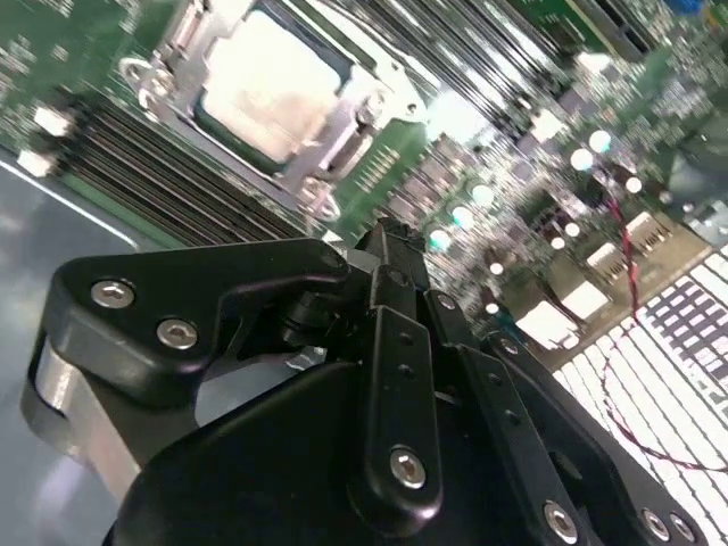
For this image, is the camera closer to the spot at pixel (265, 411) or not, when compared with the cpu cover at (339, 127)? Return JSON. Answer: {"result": true}
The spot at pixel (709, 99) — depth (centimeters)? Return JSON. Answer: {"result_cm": 17.5}
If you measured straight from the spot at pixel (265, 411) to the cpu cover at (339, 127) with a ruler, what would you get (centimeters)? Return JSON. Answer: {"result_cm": 13.4}
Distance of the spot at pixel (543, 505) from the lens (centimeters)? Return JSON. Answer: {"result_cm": 6.6}
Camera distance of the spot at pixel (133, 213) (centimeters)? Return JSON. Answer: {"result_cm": 20.3}
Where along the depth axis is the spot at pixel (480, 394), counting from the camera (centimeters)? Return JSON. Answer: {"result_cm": 8.7}
